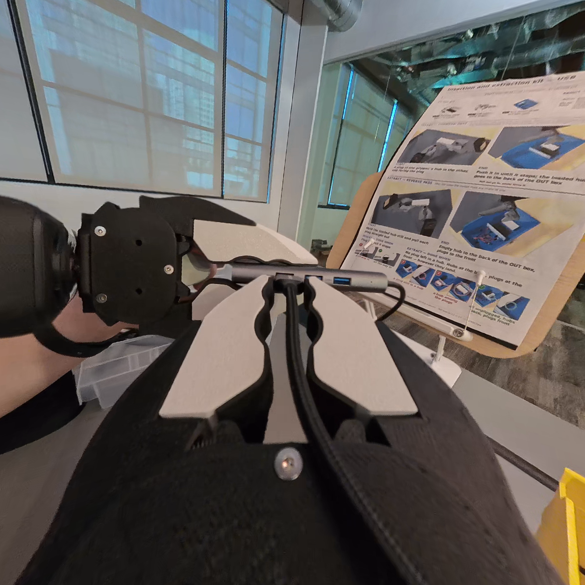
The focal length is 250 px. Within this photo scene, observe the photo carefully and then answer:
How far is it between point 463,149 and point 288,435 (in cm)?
50.6

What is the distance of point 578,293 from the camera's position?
4.216 metres

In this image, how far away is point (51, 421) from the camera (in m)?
0.280

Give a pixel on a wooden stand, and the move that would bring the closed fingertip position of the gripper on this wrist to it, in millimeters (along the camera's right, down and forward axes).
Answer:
[358, 214], offset (132, -146, 338)

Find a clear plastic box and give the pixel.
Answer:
[117,373]

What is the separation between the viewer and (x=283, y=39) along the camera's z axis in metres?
2.819

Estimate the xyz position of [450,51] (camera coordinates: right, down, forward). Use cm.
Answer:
(178.6, -271.8, 277.0)

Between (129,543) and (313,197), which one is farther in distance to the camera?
(313,197)

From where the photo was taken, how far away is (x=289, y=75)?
3002 mm

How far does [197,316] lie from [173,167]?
302.0cm

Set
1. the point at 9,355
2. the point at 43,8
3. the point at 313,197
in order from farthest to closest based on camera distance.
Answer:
the point at 313,197
the point at 43,8
the point at 9,355

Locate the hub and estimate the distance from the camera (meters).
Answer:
[354, 276], 0.173 meters

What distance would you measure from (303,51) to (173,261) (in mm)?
3959

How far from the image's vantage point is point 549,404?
1524mm

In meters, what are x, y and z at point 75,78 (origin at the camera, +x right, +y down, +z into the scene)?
(-1.699, -1.672, 1.920)

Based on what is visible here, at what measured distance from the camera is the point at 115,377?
0.984 feet

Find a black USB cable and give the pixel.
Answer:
(292,329)

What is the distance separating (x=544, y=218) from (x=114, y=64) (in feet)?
10.076

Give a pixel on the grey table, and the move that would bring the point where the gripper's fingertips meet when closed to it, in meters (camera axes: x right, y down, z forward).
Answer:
[512,430], offset (0.337, 0.217, 0.229)

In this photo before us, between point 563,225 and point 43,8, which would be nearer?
point 563,225

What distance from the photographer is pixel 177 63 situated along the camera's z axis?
7.597 ft

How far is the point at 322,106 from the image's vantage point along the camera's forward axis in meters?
3.208
